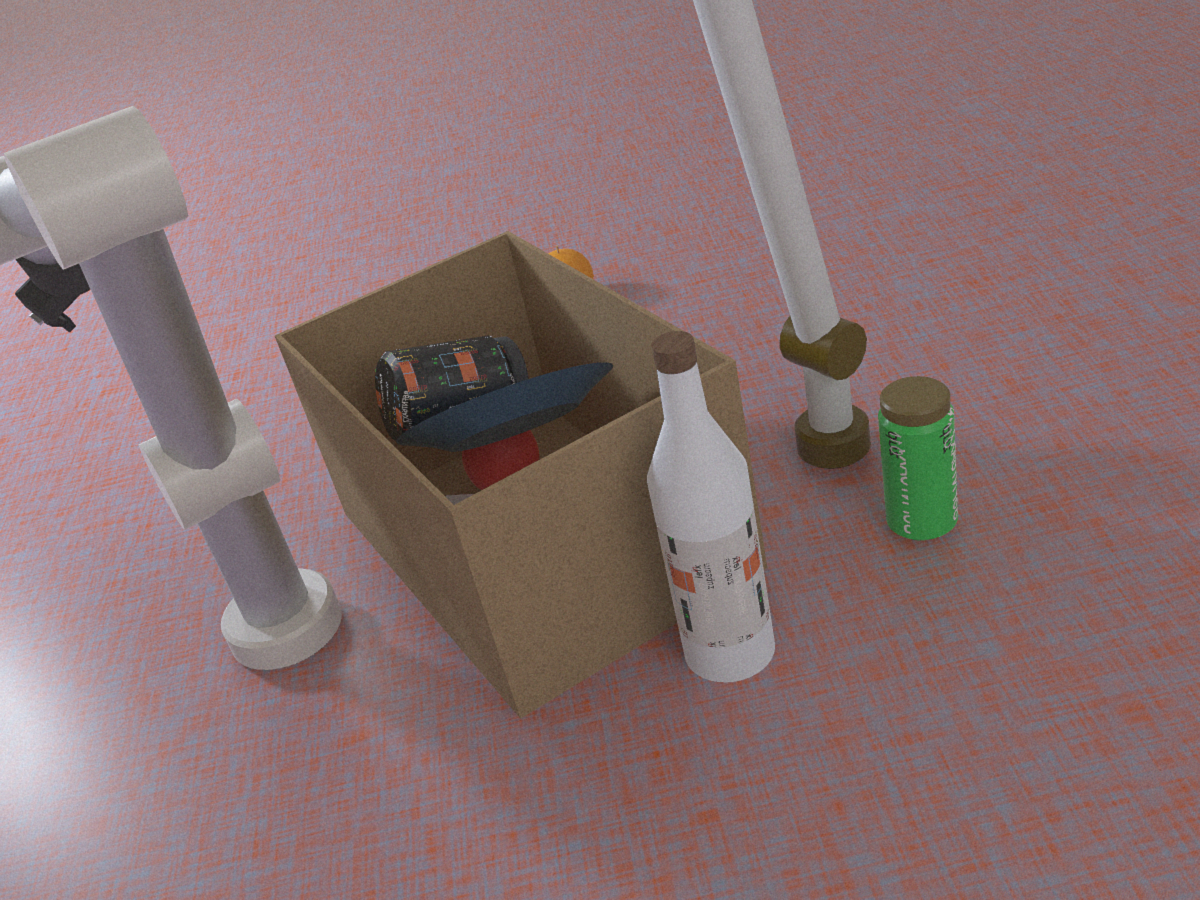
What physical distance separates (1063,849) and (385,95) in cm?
200.0

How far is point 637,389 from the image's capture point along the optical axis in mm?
1163

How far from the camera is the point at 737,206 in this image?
1723 millimetres

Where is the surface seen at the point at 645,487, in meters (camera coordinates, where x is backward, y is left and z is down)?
(-0.991, -0.036, 0.030)

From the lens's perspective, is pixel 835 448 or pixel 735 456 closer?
pixel 735 456

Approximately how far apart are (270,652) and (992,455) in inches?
27.23

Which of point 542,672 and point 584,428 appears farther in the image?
point 584,428

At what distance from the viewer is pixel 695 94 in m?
2.106

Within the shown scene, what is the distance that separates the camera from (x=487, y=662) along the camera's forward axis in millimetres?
1031

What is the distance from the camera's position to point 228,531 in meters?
1.060

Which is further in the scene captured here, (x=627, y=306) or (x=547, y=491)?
(x=627, y=306)

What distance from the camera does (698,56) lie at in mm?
2259

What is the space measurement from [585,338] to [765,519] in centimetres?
24.7

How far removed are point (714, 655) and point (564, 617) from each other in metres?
0.124

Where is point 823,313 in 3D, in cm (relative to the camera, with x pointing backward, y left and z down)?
(-111.7, -20.0, -12.2)

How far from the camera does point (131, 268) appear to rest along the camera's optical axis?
0.853 meters

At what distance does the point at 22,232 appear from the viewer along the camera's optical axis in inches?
39.88
